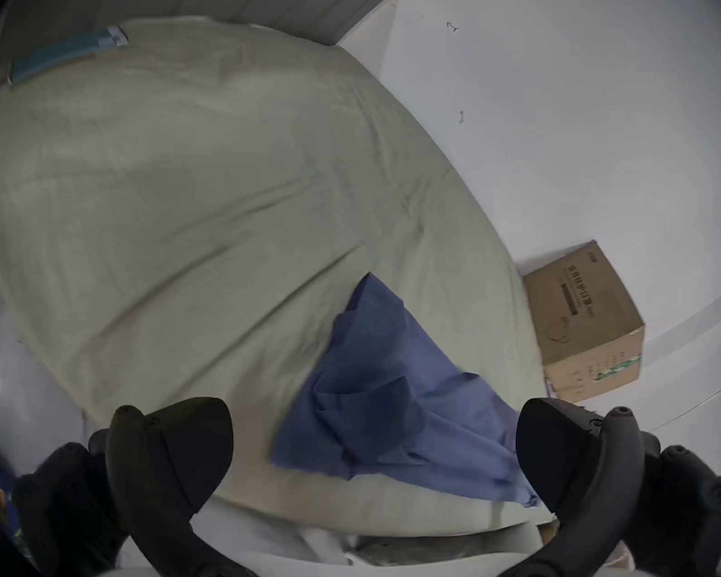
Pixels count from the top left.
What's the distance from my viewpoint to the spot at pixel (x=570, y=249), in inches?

42.2 in

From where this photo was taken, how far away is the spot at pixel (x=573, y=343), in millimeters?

811 mm

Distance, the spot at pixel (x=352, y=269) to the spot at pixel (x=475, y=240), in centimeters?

56.6 cm

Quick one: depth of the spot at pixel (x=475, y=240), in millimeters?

687 mm

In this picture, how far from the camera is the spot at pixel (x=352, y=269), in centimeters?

25.0 cm

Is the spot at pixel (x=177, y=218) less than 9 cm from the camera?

No

